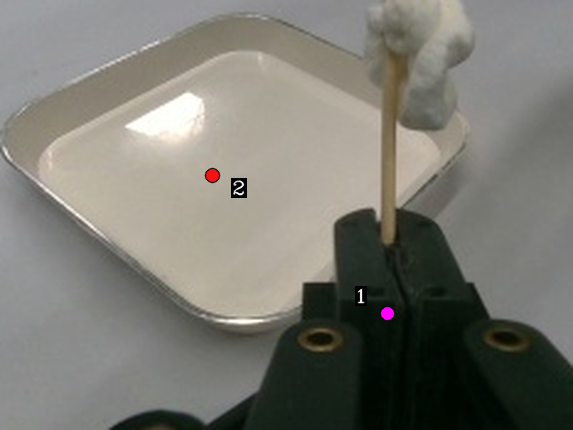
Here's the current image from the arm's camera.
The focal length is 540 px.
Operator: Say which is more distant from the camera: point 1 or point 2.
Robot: point 2
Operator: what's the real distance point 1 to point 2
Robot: 15.6cm
